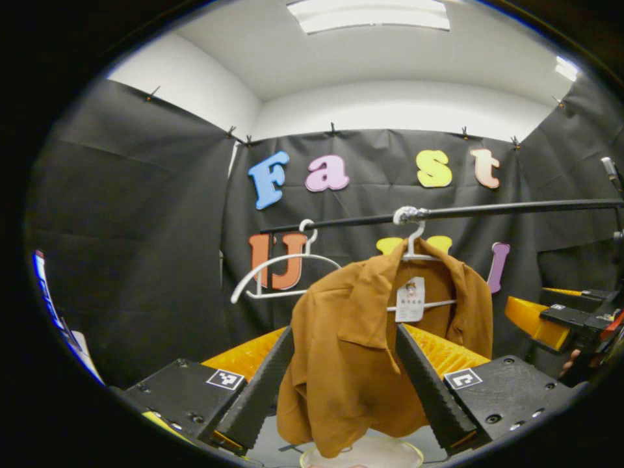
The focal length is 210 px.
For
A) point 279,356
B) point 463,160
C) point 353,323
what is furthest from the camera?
point 463,160

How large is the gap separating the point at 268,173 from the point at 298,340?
962mm

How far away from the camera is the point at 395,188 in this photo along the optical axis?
83.3 cm

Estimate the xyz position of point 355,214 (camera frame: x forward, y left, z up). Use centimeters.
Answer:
(85.9, -18.3, 9.2)

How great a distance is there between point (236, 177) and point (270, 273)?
2.465ft

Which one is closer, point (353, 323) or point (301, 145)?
point (353, 323)

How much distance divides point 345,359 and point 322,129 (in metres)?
1.195

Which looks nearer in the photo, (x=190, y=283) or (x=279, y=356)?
(x=279, y=356)

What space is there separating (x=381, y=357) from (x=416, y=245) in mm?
198

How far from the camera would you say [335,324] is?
0.258 meters

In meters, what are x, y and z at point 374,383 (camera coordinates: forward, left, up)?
(0.221, -0.079, -0.251)

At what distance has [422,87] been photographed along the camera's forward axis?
1.302m

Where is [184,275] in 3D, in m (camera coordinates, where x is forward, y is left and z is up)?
(0.762, 0.560, -0.192)

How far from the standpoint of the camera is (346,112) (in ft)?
5.137

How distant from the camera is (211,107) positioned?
4.717 ft

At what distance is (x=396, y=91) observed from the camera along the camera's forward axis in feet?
4.654

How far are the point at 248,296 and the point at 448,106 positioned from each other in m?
2.106

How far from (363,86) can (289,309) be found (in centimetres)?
230.3

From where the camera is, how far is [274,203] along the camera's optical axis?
0.986m

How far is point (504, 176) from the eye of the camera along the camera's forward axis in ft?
2.109

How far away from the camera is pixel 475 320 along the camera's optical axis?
23.9 cm

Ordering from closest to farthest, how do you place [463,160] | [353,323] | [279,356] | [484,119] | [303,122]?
[279,356], [353,323], [463,160], [484,119], [303,122]

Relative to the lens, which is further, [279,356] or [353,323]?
[353,323]
